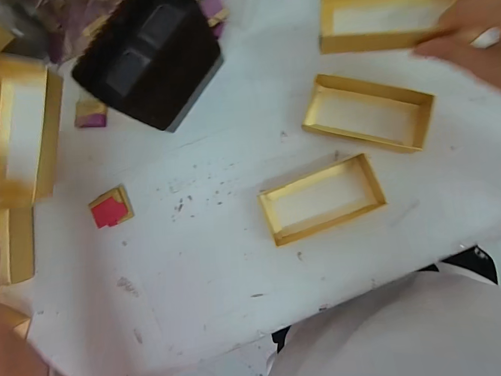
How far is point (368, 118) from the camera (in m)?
0.277
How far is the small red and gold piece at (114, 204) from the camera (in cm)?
32.7
